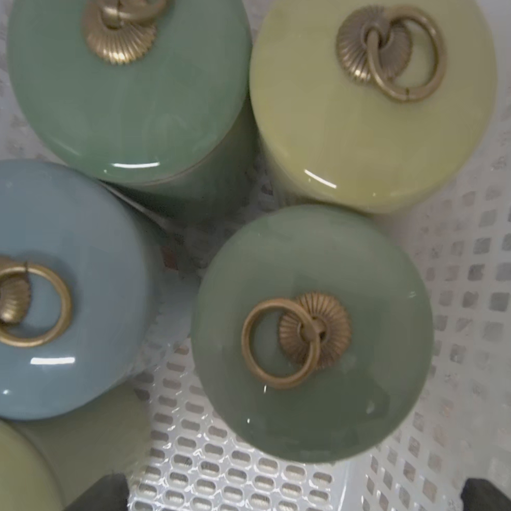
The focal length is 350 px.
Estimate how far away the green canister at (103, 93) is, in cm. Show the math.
Actual span ~ 7.5 cm
Edges: (15, 93), (247, 93)
Span in pixels = 247 - 15 = 232 px
Distance = focal length * actual span / span in pixels = 350 * 7.5 / 232 = 11.3 cm
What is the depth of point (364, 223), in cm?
11.6
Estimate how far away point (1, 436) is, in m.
0.114
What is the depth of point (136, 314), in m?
0.119
